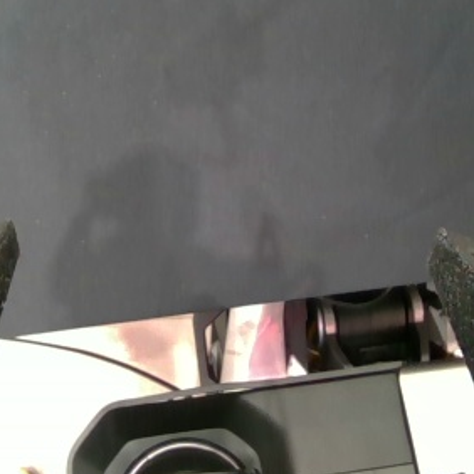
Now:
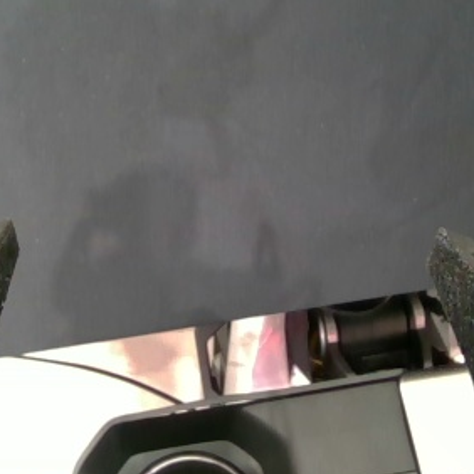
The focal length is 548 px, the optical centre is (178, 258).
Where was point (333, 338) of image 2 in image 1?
[331, 329]
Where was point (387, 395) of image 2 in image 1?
[385, 388]
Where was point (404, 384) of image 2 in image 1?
[403, 376]
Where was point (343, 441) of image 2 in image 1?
[340, 431]
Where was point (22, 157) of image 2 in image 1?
[24, 136]
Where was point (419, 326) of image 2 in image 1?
[417, 320]
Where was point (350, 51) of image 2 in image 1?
[361, 36]
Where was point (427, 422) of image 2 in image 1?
[425, 415]
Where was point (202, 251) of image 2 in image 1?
[204, 236]
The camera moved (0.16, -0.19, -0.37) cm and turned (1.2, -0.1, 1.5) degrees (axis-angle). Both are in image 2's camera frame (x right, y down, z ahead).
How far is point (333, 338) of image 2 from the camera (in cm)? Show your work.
Match in image 1: (331, 329)
Lens distortion: small
Corrected for the turn = (331, 329) rotated by (-1.2, 0.1, -1.5) degrees = (334, 337)
Parallax in x = 334 - 333 = 1 px, too small to triangulate
Depth ≈ 89.8 cm
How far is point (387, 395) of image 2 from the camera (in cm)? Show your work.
Match in image 1: (385, 388)
Lens distortion: small
Corrected for the turn = (385, 388) rotated by (-1.2, 0.1, -1.5) degrees = (391, 395)
Parallax in x = 391 - 387 = 4 px, too small to triangulate
Depth ≈ 37.6 cm
